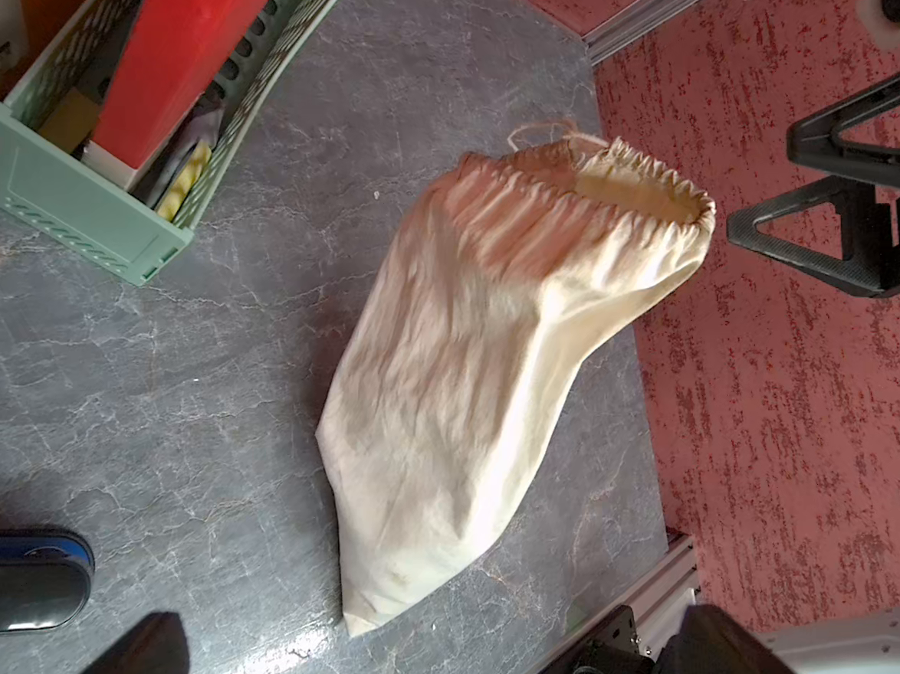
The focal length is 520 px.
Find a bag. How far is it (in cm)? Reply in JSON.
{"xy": [547, 240], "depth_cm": 21.9}
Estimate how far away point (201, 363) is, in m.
0.333
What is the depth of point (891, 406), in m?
0.608
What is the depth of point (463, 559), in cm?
31.3
